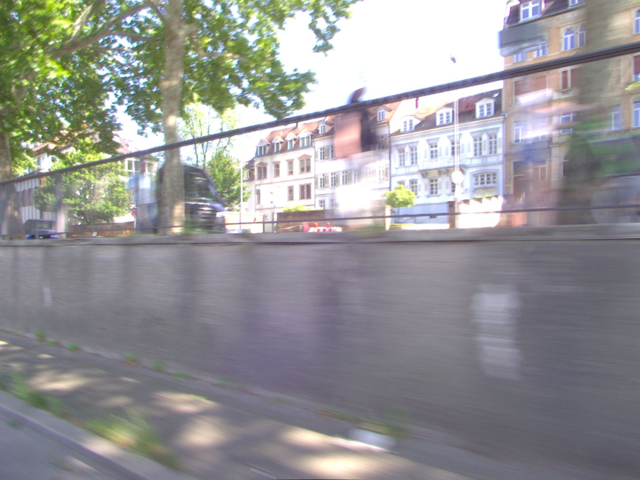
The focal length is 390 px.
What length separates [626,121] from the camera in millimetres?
2323

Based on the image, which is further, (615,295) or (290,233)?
(290,233)

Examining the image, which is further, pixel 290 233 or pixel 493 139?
pixel 290 233

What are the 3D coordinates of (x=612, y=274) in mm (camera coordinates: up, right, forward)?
(-187, 1633, 2214)

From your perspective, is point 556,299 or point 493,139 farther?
point 493,139

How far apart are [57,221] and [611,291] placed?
658cm

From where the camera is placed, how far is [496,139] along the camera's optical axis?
265 cm

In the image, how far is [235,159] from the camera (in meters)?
3.87

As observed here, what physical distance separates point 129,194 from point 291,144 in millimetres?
3566

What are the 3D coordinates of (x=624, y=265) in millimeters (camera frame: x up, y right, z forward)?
(-135, 1686, 2198)

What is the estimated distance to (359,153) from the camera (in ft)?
12.9

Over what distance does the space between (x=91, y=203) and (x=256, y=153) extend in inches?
113

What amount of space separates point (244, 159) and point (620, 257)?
304 cm

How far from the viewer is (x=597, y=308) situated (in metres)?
2.25

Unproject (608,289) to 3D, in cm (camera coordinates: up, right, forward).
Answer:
(-27, 161, 221)

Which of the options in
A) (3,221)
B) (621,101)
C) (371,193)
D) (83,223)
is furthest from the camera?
(3,221)

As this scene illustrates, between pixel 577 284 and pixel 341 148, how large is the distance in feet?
7.49

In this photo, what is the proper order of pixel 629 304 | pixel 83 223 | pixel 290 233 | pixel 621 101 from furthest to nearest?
pixel 83 223 → pixel 290 233 → pixel 621 101 → pixel 629 304

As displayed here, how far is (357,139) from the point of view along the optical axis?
3295 millimetres

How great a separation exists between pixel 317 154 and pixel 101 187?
3.41 metres

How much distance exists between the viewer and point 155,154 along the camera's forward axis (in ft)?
15.2

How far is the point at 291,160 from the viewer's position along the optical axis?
3.56m

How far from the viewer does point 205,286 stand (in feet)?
12.8
